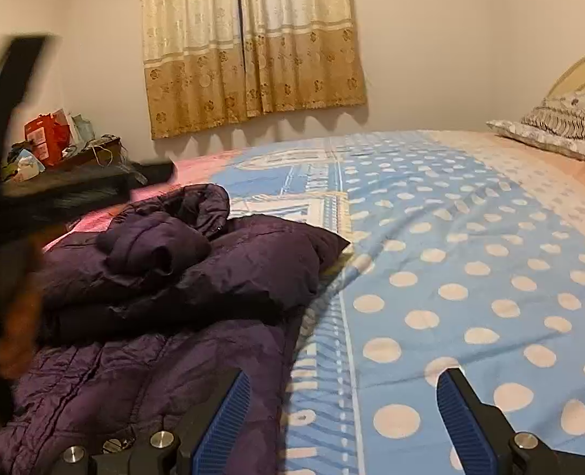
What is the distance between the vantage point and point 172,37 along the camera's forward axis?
74.69 inches

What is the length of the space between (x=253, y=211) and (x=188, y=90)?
6.068 ft

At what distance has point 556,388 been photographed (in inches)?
6.49

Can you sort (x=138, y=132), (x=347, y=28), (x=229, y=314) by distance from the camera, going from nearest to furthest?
1. (x=229, y=314)
2. (x=347, y=28)
3. (x=138, y=132)

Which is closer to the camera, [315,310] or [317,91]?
[315,310]

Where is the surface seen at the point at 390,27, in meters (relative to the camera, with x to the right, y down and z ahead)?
(0.569, -1.412, 1.807)

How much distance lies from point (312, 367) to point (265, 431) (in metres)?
0.075

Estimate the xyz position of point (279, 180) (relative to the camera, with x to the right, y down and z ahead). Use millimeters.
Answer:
(-31, -134, 771)

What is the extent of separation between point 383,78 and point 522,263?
1985mm

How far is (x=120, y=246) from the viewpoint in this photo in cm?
28.6

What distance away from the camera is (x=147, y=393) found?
0.714ft

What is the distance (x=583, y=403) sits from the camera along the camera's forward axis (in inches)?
5.66

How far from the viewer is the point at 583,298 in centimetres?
24.3

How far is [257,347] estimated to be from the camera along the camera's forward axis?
0.248 metres

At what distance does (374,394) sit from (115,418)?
19.6 centimetres

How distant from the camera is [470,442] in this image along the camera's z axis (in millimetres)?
66

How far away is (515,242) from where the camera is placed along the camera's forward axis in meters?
0.366

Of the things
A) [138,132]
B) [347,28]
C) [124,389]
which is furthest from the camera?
[138,132]

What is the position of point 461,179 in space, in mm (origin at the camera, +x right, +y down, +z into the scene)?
(351, -133, 634)

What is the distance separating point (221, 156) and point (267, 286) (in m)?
1.092

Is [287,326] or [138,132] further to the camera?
[138,132]

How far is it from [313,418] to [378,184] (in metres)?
0.524
